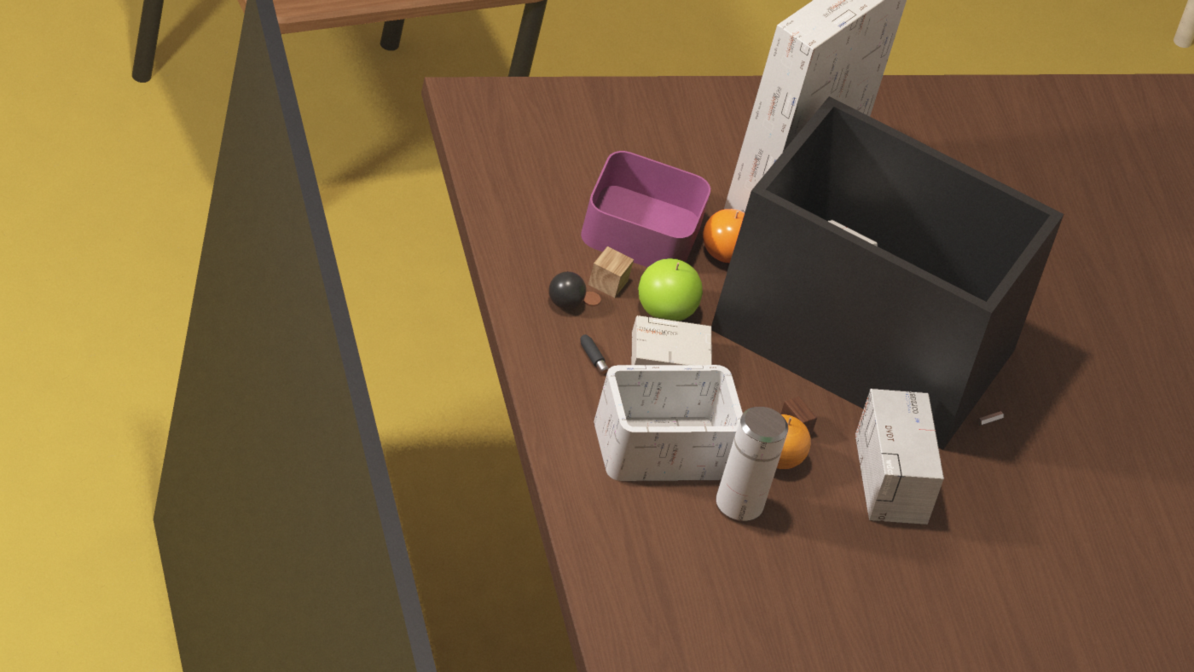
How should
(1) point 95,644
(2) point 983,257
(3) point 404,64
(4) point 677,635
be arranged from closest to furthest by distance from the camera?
(4) point 677,635, (2) point 983,257, (1) point 95,644, (3) point 404,64

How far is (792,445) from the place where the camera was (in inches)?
196.57

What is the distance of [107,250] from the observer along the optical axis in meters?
6.194

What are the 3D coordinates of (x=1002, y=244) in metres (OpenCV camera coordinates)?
(0.458, -0.104, 5.138)

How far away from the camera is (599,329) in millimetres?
5132

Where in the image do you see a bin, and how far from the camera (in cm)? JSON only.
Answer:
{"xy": [667, 422], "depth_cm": 504.4}

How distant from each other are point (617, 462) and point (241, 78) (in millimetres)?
698

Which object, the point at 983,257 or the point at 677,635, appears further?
the point at 983,257

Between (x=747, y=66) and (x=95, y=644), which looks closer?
(x=95, y=644)

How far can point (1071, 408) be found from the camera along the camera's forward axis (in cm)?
518.9

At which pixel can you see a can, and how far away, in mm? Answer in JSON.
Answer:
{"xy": [751, 463], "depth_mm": 4895}

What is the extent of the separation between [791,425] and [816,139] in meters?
0.352

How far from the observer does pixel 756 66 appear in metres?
6.723

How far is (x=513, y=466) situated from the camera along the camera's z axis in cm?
605.2

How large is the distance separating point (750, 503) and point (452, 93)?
0.718 m

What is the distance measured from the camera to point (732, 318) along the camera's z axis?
513.9 centimetres

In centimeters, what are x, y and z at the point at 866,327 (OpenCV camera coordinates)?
(29.9, -1.0, 504.9)

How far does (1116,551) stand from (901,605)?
0.915ft

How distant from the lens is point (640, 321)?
511.2cm
